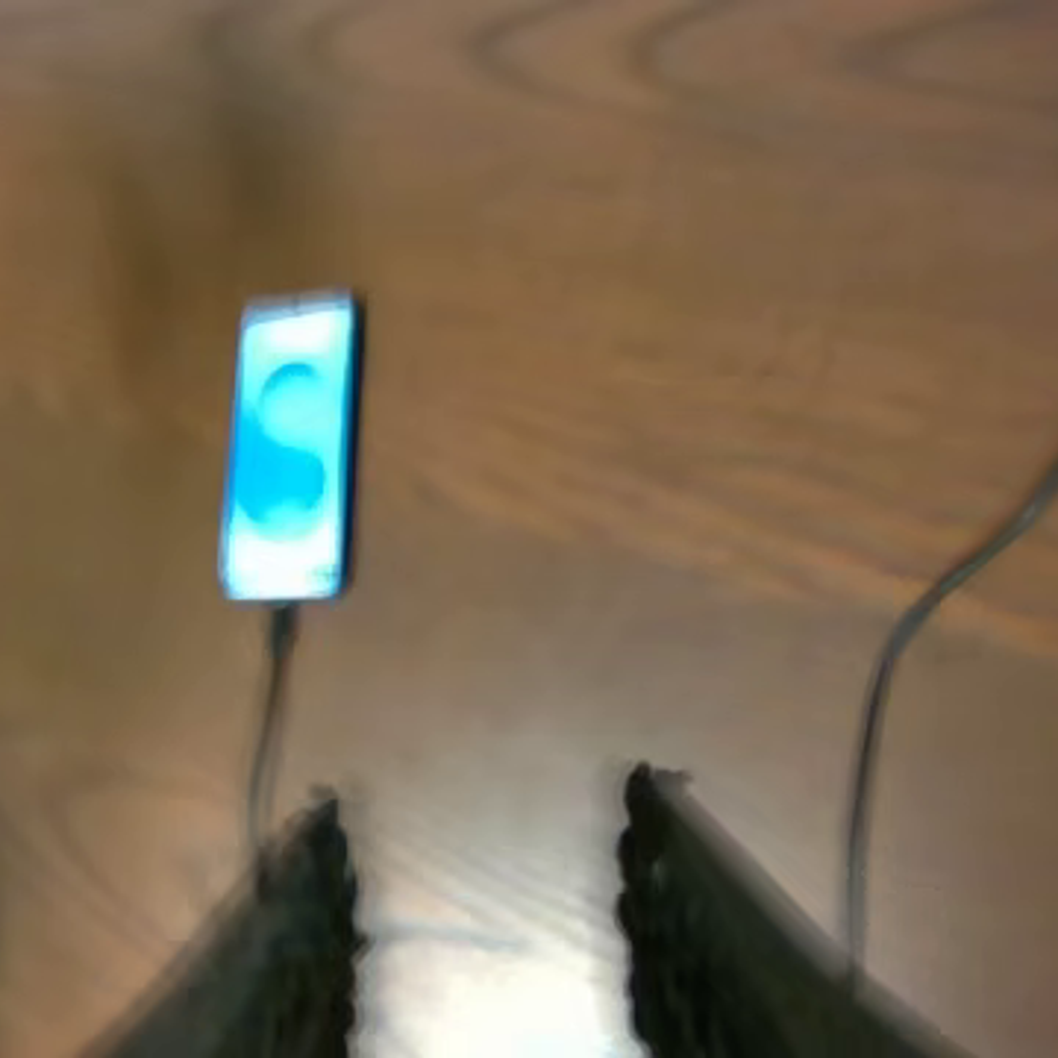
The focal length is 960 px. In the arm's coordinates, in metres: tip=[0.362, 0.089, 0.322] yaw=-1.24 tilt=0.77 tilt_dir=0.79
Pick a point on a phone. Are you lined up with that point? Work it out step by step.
Phone: at (298, 365)
Where the gripper would land if lowered straight down: (780, 792)
Error right in the picture ≈ -0.230 m
Error up in the picture ≈ 0.216 m
Picture right, in the arm's axes = (cos(yaw), sin(yaw)) = (cos(-1.24), sin(-1.24)) = (0.325, -0.946)
Picture up, in the arm's axes = (-sin(yaw), cos(yaw)) = (0.946, 0.325)
Move = error right * picture right + error up * picture up = -0.230 * (0.325, -0.946) + 0.216 * (0.946, 0.325) = (0.130, 0.288) m
Goal = tip + move = (0.362, 0.089) + (0.130, 0.288) = (0.492, 0.377) m
Distance to move = sqrt(0.130^2 + 0.288^2) = 0.316 m
Lined up (within 0.02 m)? 0.316 >= 0.02, so no
